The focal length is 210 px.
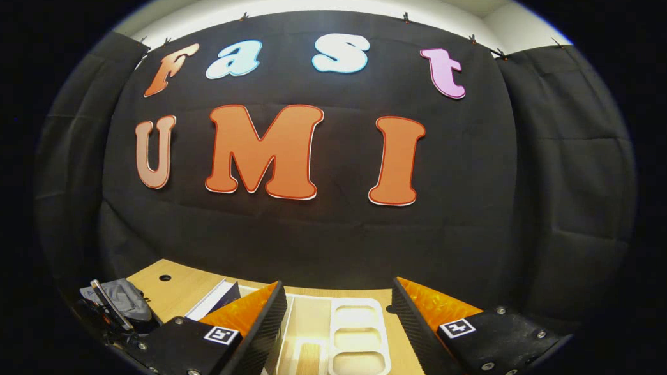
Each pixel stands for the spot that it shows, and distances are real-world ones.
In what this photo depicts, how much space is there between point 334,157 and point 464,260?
65.0cm

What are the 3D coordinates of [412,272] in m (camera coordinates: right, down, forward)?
(0.285, 0.343, 0.639)

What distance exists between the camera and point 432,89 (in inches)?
21.67

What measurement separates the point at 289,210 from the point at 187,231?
43.2 centimetres

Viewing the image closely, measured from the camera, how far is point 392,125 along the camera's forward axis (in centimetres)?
56.3

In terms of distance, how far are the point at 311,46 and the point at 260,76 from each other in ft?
0.685

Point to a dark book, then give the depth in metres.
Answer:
(220, 296), 0.272 metres

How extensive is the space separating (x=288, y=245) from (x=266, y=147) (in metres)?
0.352

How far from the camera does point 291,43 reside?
53.2 cm

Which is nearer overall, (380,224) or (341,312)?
(341,312)

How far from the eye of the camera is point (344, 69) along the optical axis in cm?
54.2

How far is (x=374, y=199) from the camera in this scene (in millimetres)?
593

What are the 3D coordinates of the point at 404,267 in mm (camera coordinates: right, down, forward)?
(251, 314, 637)

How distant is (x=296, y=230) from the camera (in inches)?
24.10

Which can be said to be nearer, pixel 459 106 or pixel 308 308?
pixel 308 308

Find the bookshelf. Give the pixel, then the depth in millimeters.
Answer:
(355, 344), 249 millimeters

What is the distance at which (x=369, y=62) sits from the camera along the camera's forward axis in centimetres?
53.9

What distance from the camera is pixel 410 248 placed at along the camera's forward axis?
0.621 metres
